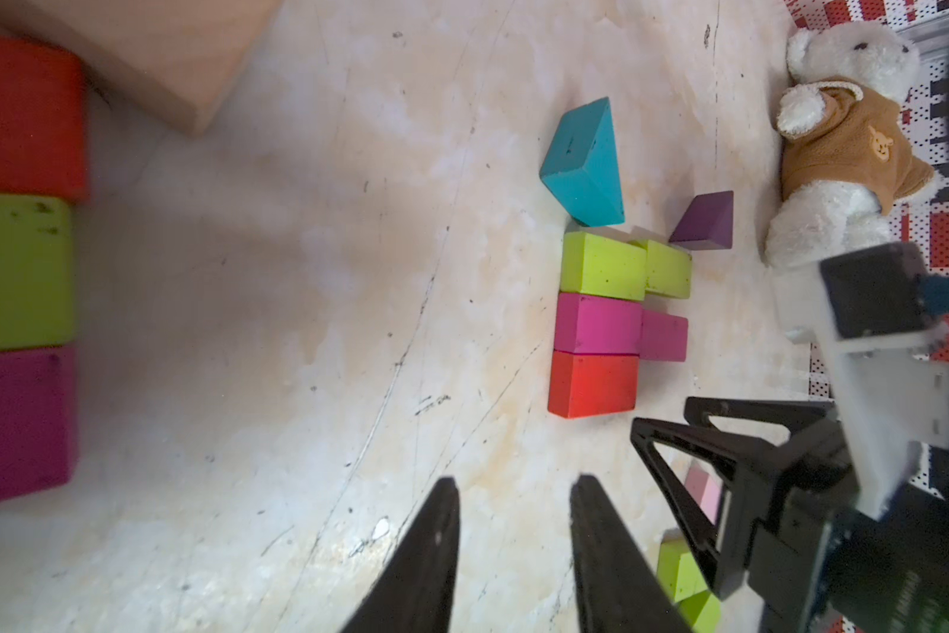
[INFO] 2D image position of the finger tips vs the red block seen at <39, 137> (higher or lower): lower
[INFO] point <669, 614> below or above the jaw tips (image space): below
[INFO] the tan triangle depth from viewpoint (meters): 0.085
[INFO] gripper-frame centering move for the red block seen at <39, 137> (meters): 0.098 left, 0.074 up
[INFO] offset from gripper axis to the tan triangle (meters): 0.075 left, 0.093 up
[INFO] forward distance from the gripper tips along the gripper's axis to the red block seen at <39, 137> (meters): 0.023
